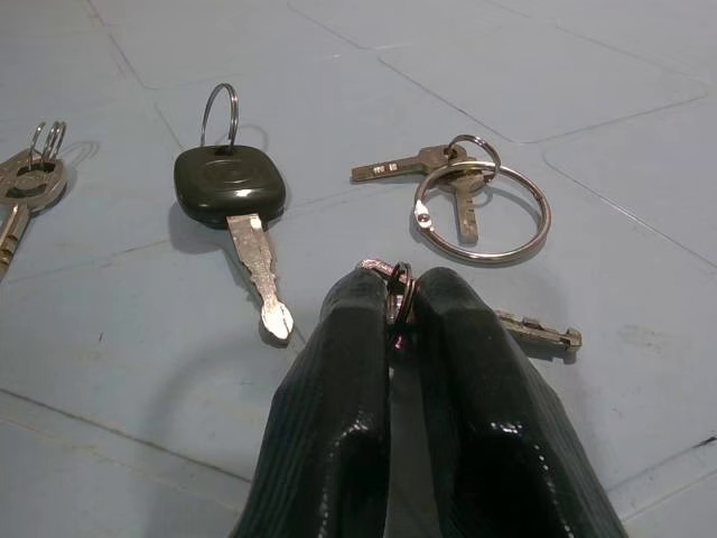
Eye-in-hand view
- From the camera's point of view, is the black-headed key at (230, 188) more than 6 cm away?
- yes
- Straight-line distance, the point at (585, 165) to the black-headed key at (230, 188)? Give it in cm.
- approximately 11.8 cm
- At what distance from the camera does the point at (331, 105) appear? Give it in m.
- approximately 0.188 m
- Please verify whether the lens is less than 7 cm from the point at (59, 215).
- no
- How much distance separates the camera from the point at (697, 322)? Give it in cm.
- approximately 10.8 cm
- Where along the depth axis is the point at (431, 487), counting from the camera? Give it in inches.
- approximately 3.1 in
